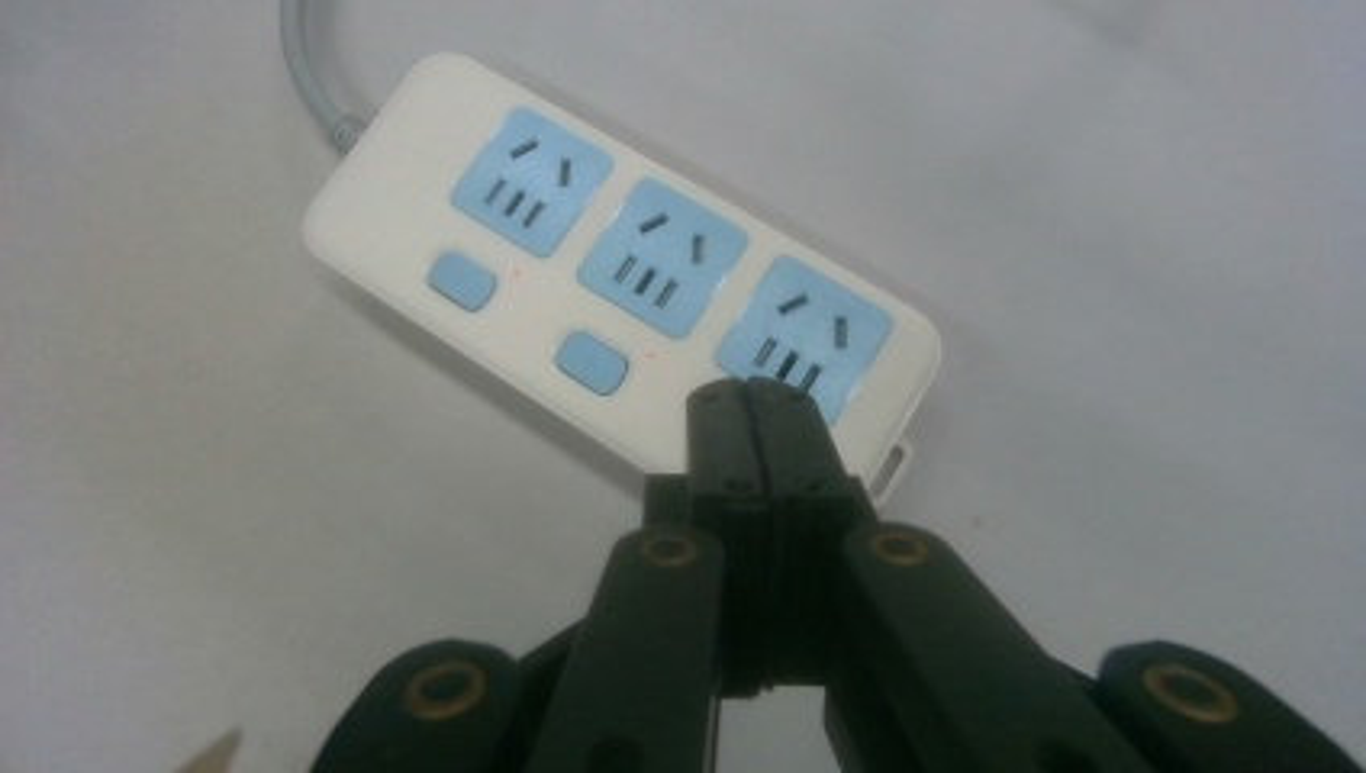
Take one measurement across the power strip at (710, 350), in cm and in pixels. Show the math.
Real span: about 17.6 cm
Edges: (355, 148), (907, 462)
Apparent span = sqrt((907 - 355)^2 + (462 - 148)^2) = 635 px
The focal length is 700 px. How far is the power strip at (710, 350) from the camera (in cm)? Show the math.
Depth = focal length * real span / apparent span = 700 * 17.6 / 635 = 19.4 cm
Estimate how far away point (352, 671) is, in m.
0.196
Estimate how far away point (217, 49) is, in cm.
23.6
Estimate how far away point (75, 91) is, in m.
0.236
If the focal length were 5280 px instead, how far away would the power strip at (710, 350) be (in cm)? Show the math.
Depth = focal length * real span / apparent span = 5280 * 17.6 / 635 = 146.3 cm
